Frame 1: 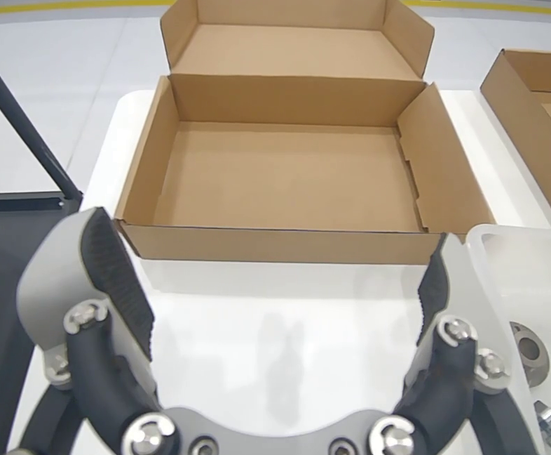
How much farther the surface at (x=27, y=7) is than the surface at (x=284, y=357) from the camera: 148.5 centimetres.
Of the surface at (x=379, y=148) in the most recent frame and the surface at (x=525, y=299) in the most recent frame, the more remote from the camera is the surface at (x=379, y=148) in the most recent frame.
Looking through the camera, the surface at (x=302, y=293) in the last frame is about 31.8 centimetres away.
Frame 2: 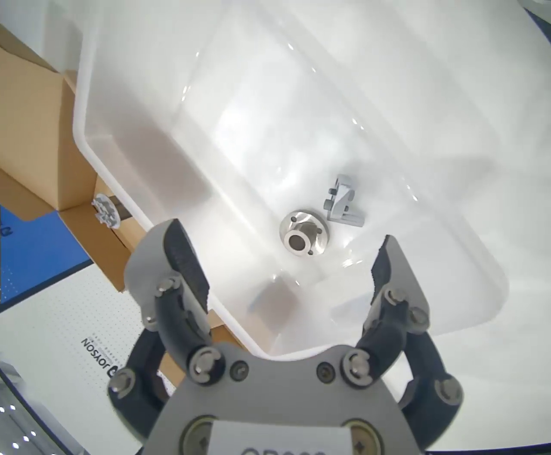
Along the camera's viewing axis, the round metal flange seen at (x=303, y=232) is 20.9 centimetres out.
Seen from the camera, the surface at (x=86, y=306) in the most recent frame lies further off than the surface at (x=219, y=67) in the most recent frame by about 119.4 centimetres.
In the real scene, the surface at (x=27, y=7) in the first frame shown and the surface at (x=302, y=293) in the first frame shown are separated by 246.7 centimetres, point to point.
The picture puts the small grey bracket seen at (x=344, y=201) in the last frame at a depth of 18.2 centimetres.
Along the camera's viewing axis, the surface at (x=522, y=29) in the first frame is 174.4 centimetres out.
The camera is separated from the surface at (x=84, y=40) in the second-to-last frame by 161.1 centimetres.
